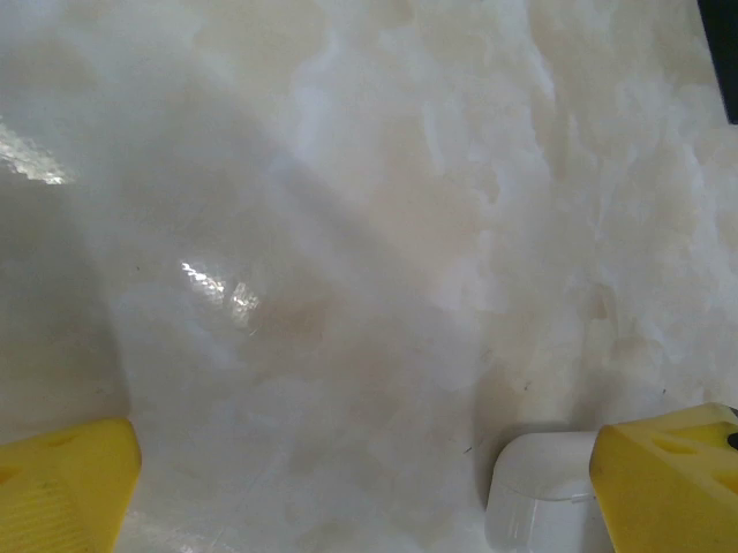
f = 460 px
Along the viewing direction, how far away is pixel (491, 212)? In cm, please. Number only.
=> 13.6
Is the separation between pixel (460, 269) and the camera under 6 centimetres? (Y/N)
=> N.
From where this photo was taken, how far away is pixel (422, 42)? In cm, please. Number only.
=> 11.8
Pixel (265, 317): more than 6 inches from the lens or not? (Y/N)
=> N.
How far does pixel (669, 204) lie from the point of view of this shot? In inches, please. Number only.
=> 6.9
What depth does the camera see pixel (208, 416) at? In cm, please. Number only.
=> 10.5
